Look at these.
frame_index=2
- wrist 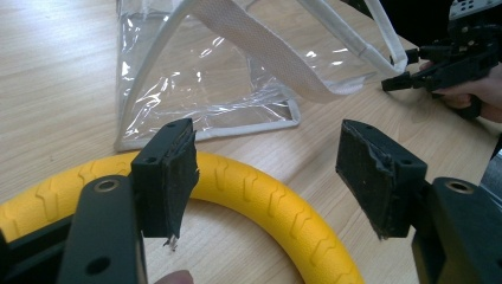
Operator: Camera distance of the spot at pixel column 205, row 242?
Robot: 0.216 meters
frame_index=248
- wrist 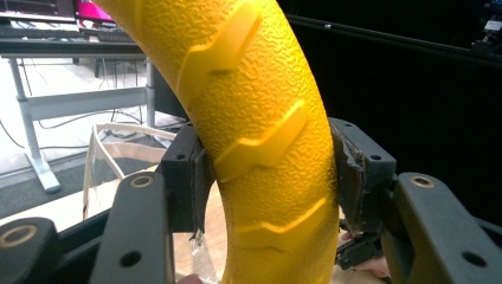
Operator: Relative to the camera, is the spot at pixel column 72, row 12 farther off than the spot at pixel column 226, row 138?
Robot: yep
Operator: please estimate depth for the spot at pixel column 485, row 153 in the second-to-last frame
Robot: 0.364 meters
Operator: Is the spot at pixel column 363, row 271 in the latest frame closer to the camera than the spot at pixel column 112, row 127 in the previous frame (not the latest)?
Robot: nope
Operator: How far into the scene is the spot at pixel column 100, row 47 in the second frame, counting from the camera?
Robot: 1.058 meters
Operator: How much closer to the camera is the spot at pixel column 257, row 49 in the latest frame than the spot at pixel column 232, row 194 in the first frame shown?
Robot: 0.141 meters
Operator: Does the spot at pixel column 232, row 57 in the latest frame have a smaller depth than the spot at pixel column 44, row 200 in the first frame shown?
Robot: yep
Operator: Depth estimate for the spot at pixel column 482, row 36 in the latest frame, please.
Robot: 0.874 meters
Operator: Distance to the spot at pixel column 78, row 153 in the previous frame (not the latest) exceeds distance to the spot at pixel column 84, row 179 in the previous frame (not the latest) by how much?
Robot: 0.050 meters
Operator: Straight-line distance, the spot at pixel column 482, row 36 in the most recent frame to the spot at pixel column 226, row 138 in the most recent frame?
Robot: 1.183 meters
